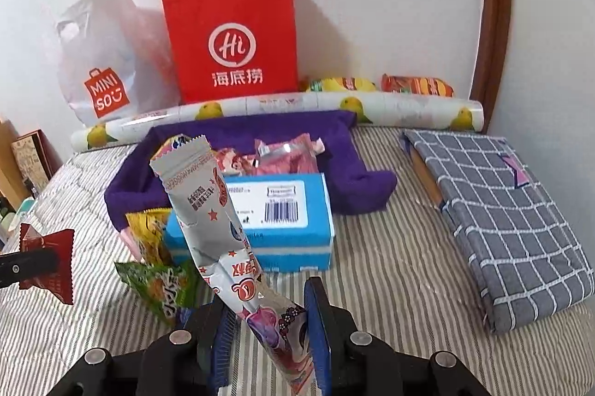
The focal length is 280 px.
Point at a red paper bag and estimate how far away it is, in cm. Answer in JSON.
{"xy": [233, 34], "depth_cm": 41.9}
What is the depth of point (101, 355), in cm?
6.1
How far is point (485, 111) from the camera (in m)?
0.54
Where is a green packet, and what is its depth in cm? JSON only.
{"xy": [166, 289], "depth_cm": 23.3}
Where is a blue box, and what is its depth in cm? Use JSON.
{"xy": [284, 212], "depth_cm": 25.8}
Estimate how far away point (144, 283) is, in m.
0.22
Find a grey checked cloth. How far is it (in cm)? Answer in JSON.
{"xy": [478, 169], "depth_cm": 34.0}
